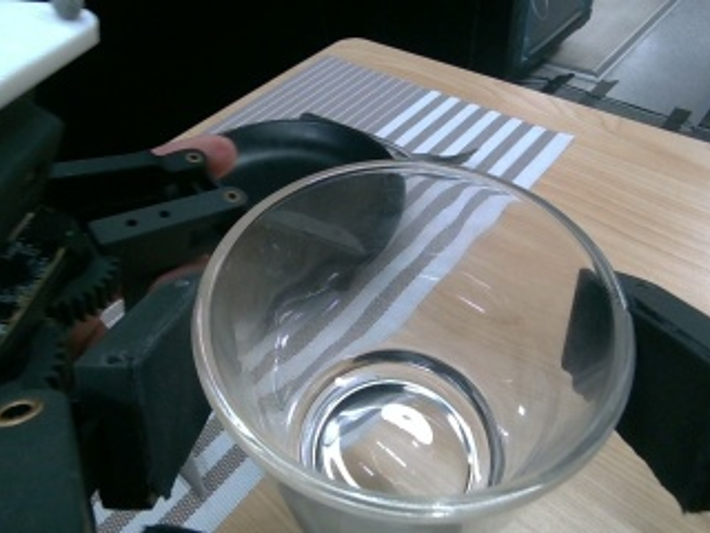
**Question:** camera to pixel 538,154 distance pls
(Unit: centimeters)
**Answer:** 40.2 cm

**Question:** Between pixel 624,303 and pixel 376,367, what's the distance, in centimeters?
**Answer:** 7.1 cm

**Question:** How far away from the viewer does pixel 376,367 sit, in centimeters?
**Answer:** 13.4 cm

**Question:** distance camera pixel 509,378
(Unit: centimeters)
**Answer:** 11.4 cm

